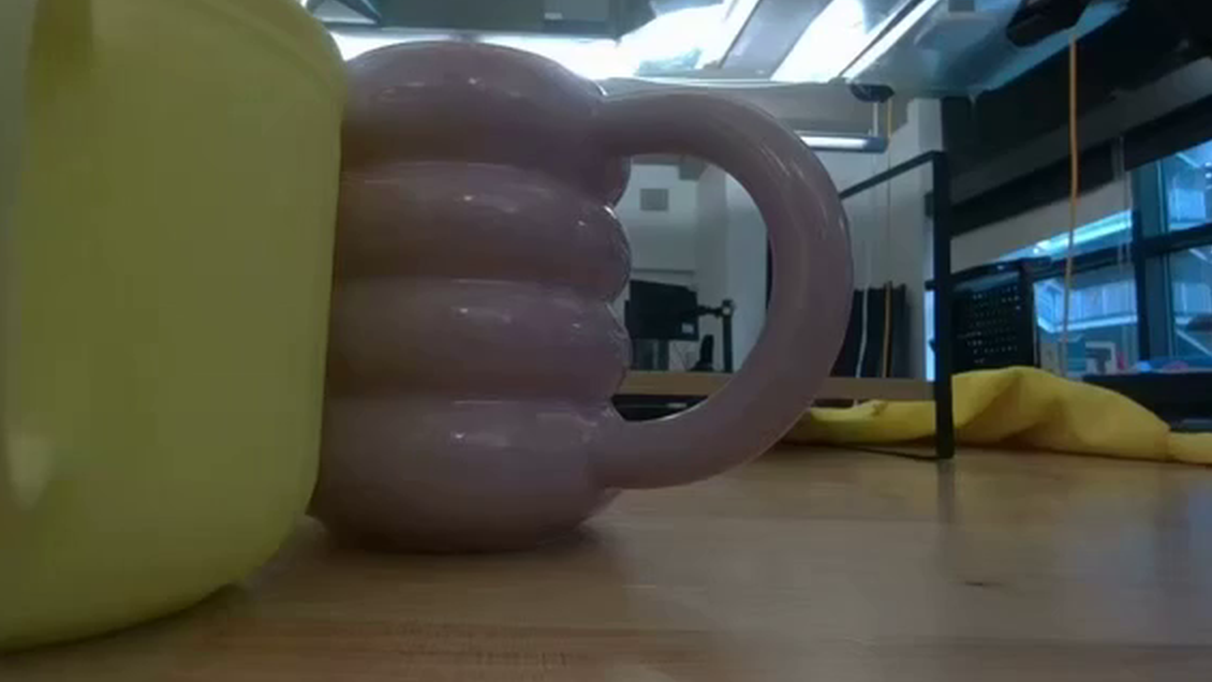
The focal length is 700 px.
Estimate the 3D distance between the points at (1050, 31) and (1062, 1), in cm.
2.6
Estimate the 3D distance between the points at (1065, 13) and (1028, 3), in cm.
3.8
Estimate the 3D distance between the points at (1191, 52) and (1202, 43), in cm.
0.8
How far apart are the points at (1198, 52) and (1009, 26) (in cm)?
9.4
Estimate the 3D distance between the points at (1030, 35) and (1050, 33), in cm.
1.1
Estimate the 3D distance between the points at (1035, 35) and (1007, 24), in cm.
1.8
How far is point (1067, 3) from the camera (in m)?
0.431
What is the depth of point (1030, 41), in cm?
43.8
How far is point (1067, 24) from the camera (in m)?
0.414
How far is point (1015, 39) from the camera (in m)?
0.443
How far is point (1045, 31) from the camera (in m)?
0.426
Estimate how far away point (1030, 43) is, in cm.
44.0
